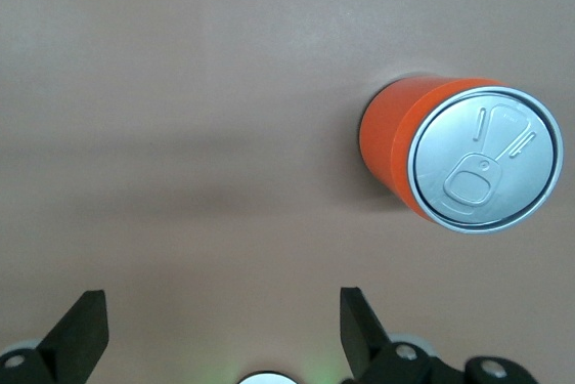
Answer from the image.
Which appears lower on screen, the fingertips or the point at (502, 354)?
the point at (502, 354)
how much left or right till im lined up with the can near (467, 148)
24.8 cm to the right
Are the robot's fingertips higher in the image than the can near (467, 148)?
no
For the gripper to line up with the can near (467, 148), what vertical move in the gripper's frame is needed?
3.0 cm up
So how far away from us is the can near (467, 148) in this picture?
42.6 cm
